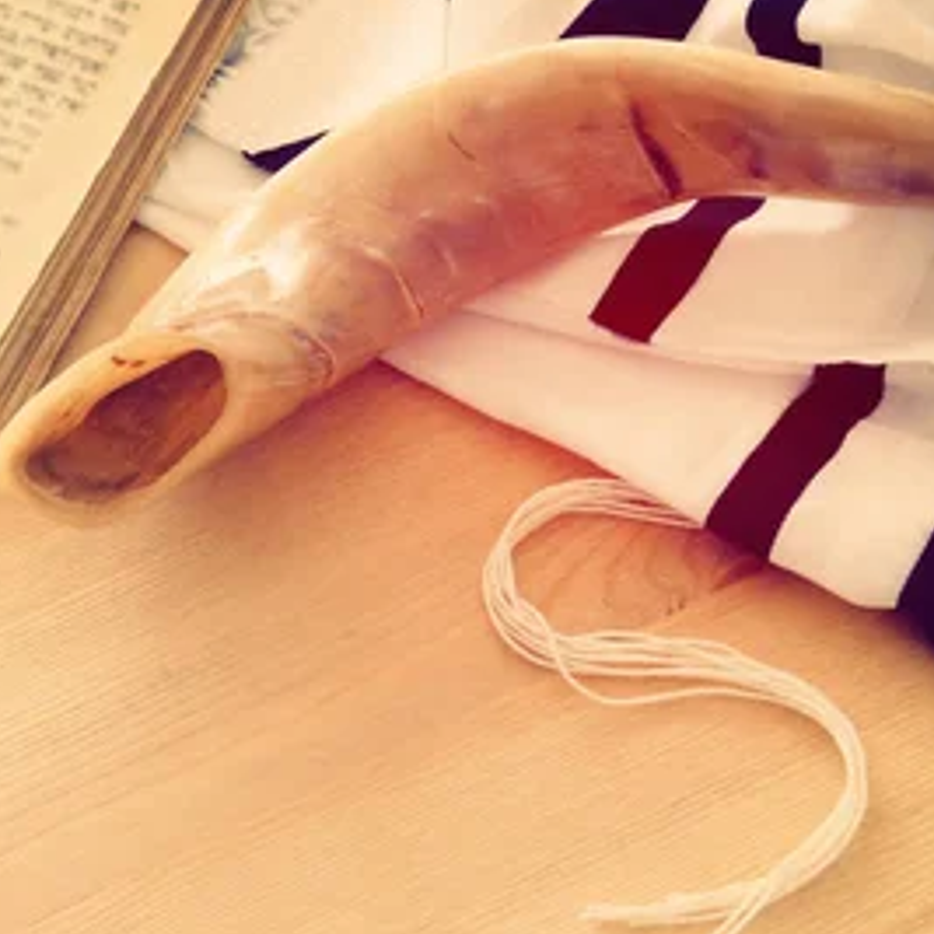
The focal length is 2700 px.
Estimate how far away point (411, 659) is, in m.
0.716
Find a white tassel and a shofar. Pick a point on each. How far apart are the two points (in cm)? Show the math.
White tassel: at (690, 683), depth ~ 70.9 cm
Shofar: at (505, 218), depth ~ 71.8 cm
Gap in the image plane ~ 13.2 cm
Depth gap = 71.8 - 70.9 = 0.9 cm
Distance = sqrt(gap in the image plane**2 + depth gap**2) = sqrt(13.2**2 + 0.9**2) = 13.2 cm
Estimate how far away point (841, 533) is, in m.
0.702
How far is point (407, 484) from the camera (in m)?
0.739
